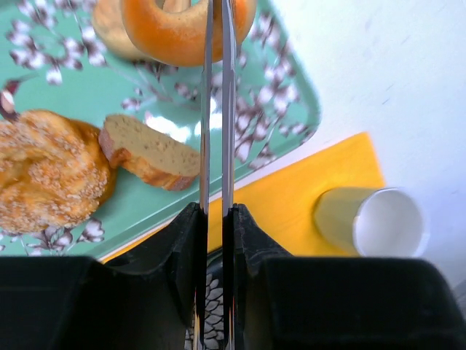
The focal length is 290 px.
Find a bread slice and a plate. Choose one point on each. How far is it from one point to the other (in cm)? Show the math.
Bread slice: pixel (167, 164), depth ~ 27.5 cm
Plate: pixel (49, 40), depth ~ 32.5 cm
Offset across the image ~ 20.7 cm
Depth offset = 32.5 - 27.5 = 5.0 cm
Total distance = sqrt(offset across the image**2 + depth offset**2) = sqrt(20.7**2 + 5.0**2) = 21.3 cm
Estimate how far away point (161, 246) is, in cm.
8.7
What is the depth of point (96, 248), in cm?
34.1
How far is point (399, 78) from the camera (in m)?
0.40
